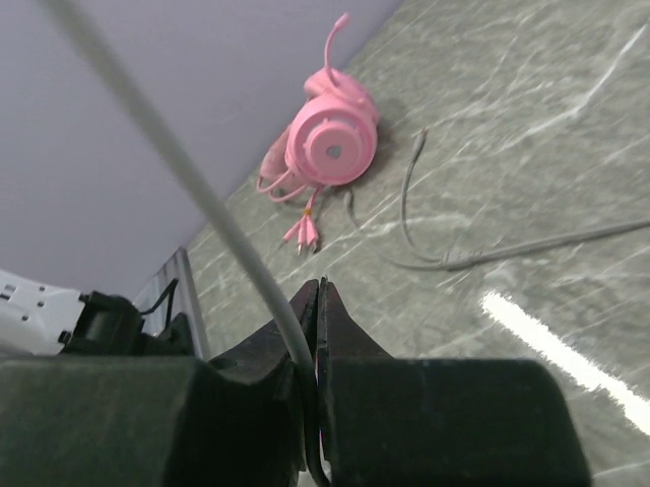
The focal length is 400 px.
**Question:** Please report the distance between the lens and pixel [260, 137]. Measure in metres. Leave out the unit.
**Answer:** 0.732

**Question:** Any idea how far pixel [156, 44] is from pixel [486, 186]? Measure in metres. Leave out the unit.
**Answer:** 0.544

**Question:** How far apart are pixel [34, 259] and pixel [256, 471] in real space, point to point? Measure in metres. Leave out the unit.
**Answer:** 0.786

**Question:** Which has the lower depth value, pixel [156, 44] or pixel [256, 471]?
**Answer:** pixel [256, 471]

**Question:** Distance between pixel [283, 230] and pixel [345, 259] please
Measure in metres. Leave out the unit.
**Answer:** 0.147

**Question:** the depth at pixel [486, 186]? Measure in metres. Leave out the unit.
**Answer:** 0.360

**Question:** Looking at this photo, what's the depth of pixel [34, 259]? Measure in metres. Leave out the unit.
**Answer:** 0.668

